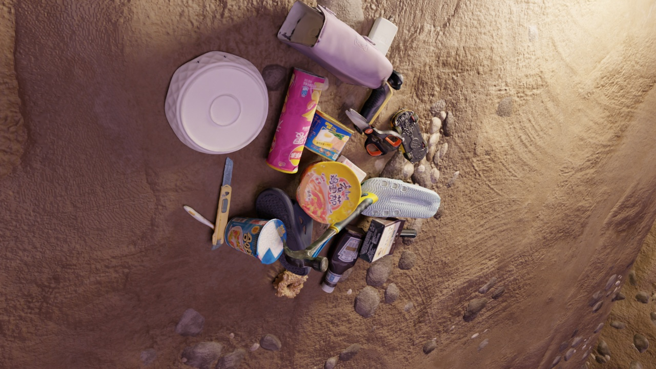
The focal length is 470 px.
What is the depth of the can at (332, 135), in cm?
105.4
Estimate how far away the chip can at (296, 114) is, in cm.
98.7
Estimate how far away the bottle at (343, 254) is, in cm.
126.0
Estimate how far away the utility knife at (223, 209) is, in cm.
101.3
